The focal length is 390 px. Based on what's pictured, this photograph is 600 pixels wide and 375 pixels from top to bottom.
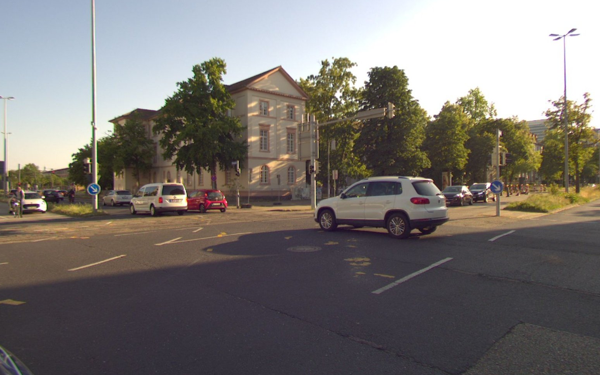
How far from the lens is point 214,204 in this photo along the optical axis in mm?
23799

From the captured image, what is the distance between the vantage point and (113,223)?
58.0 feet

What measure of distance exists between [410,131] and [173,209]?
1250 inches

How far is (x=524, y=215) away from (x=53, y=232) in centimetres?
1896

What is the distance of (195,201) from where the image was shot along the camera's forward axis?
2476 centimetres

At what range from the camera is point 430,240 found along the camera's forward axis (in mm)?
9593

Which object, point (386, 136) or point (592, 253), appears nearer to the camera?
point (592, 253)

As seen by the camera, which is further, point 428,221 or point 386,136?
point 386,136

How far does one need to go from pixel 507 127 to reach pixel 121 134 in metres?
67.6

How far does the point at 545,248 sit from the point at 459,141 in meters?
49.6

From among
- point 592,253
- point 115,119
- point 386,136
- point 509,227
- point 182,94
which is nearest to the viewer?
point 592,253

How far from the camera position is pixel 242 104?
148 feet

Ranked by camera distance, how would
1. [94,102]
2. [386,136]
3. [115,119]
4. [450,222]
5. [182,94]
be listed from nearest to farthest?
[450,222] → [94,102] → [182,94] → [386,136] → [115,119]

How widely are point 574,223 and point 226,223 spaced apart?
1339 centimetres

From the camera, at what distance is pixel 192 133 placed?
39.4 meters

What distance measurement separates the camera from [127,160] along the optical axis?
59.8 metres

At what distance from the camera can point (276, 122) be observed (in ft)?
154

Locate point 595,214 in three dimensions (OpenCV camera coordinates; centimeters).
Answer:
(1417, 128, 1775)

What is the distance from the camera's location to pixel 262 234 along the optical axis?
37.8 feet

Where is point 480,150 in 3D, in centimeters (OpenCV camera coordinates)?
(3212, -636, 6677)

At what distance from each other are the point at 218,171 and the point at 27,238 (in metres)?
37.5

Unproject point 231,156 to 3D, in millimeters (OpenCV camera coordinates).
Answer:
(-7121, -3183, 41029)

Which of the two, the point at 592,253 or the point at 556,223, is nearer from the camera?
the point at 592,253
